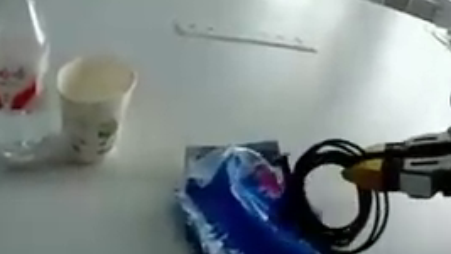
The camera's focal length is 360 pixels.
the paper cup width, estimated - 5.4 cm
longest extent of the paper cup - 9.5 cm
